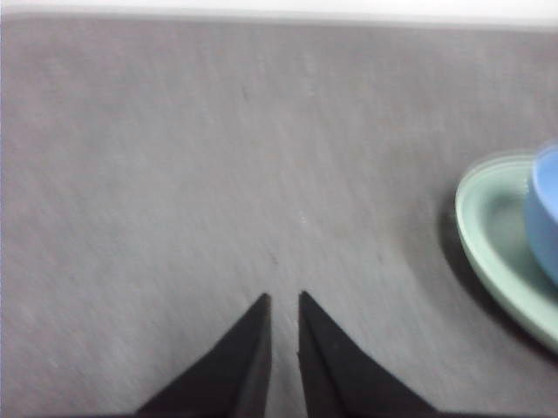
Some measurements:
[request] Is the green plate @ (488, 234) more in the foreground than pixel (39, 257)?
[reply] Nope
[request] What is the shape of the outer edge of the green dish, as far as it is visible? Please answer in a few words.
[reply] Curved, apparently round
[request] Estimate how far from the lens pixel (178, 201) is. Give it in cm.
[reply] 30.3 cm
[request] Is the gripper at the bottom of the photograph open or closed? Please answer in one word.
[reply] Closed
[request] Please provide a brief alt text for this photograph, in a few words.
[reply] Gripper above a mostly bare grey surface, with dishes at right
[request] Distance from camera: which is greater, pixel (213, 40) or pixel (199, 394)?
[reply] Pixel (213, 40)
